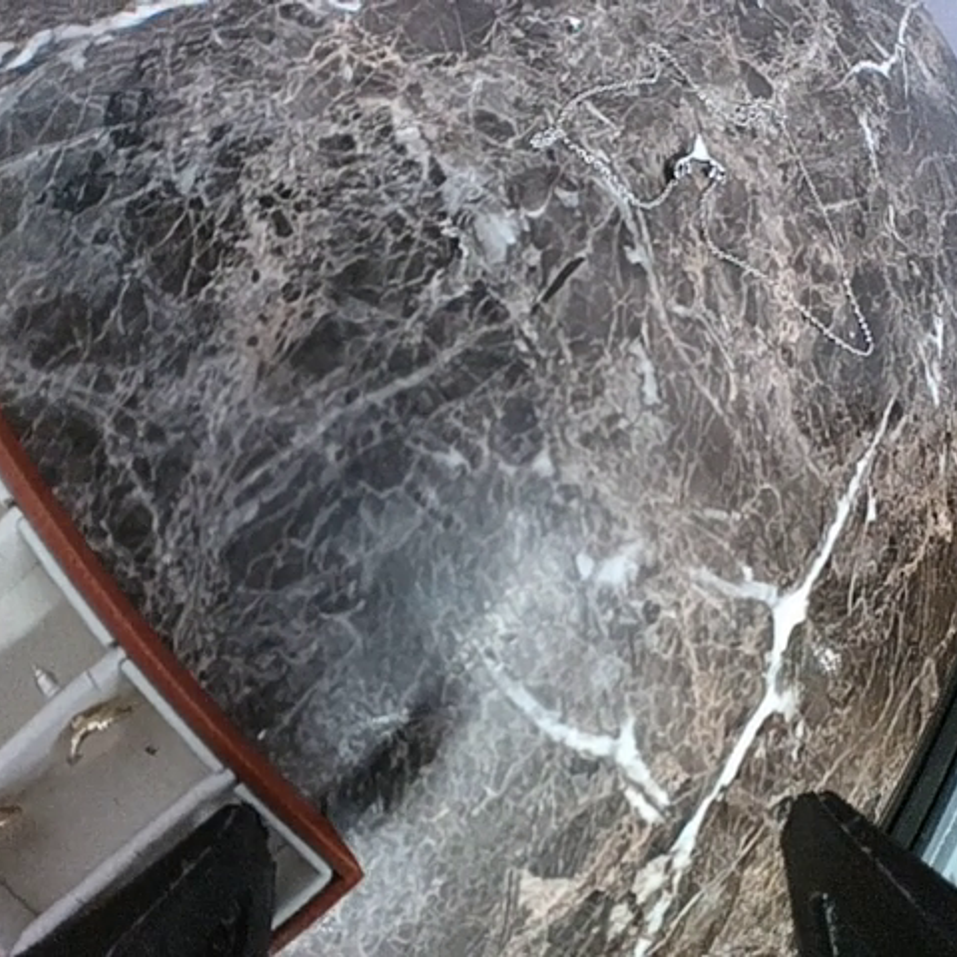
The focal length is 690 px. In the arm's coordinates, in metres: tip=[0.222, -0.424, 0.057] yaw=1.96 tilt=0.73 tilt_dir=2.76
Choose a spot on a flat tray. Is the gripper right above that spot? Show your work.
Flat tray: at (14, 660)
Spot straight below the gripper: (420, 768)
Offset right in the picture ≈ -0.075 m
Offset up in the picture ≈ 0.025 m
Picture right, in the arm's axes = (cos(yaw), sin(yaw)) = (cos(1.96), sin(1.96)) = (-0.379, 0.925)
Picture up, in the arm's axes = (-sin(yaw), cos(yaw)) = (-0.925, -0.379)
Move = offset right * picture right + offset up * picture up = -0.075 * (-0.379, 0.925) + 0.025 * (-0.925, -0.379) = (0.005, -0.079) m
Goal = tip + move = (0.222, -0.424) + (0.005, -0.079) = (0.227, -0.503) m
Distance to move = sqrt(0.005^2 + (-0.079)^2) = 0.079 m
Lined up (within 0.02 m)? 0.079 >= 0.02, so no
